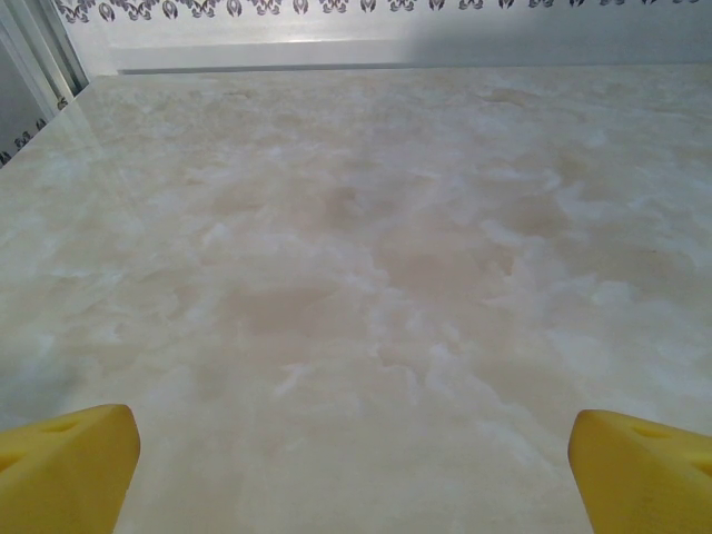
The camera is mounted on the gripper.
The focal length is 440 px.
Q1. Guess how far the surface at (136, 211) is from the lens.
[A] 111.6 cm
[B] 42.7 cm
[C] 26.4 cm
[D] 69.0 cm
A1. [C]

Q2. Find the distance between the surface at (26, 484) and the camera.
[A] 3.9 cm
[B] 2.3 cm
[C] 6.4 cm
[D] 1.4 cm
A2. [C]

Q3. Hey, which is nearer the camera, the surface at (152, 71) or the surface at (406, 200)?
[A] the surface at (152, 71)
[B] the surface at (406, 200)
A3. [B]

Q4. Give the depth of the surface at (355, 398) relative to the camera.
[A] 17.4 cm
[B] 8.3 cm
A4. [A]

